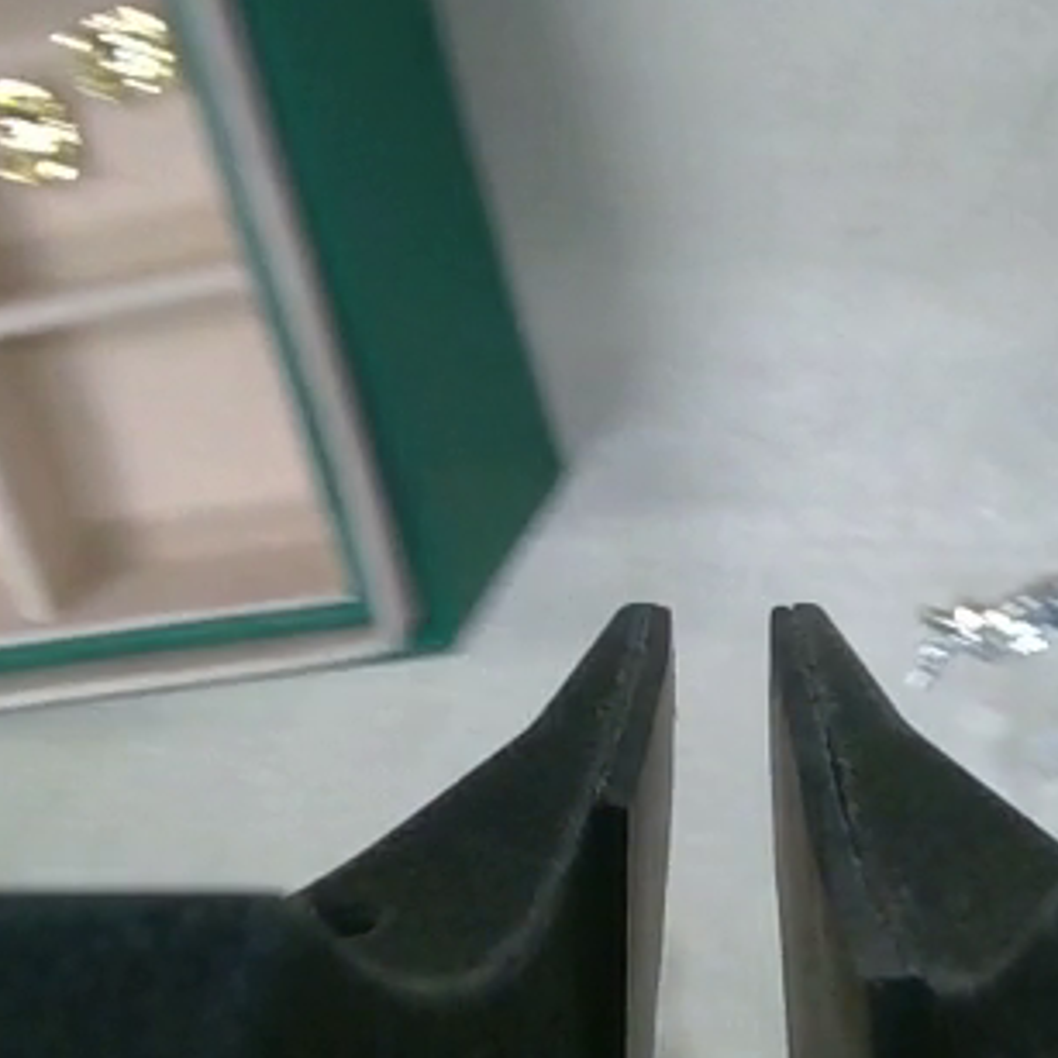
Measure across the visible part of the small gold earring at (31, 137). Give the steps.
Physical size ~ 1.3 cm
Endpoints: (14, 80), (46, 185)
Apparent size = sqrt((46 - 14)**2 + (185 - 80)**2) = 110 px
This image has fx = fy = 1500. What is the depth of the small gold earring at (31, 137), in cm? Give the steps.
Depth = focal length * physical size / apparent size = 1500 * 1.3 / 110 = 17.7 cm
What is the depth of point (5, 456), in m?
0.193
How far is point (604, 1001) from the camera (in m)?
0.075
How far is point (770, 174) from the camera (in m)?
0.219
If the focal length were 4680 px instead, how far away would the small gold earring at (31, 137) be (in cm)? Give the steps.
Depth = focal length * physical size / apparent size = 4680 * 1.3 / 110 = 55.3 cm
